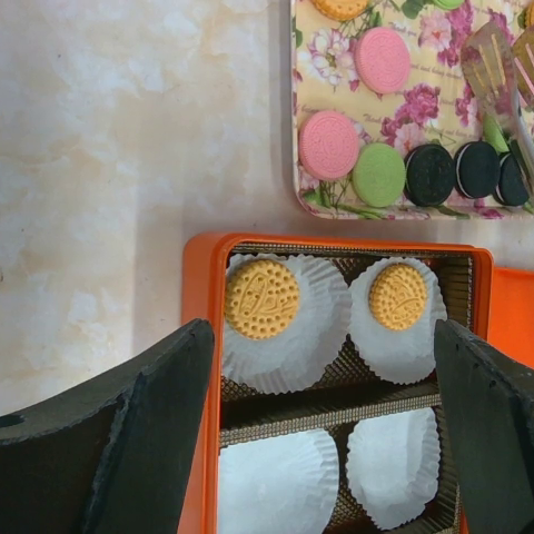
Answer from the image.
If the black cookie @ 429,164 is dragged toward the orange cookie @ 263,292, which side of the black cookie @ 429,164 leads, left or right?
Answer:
left
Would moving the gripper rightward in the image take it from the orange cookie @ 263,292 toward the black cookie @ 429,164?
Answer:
yes
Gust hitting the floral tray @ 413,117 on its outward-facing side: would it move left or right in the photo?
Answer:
left
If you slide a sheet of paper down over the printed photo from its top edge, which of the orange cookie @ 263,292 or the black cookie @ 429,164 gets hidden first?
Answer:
the black cookie
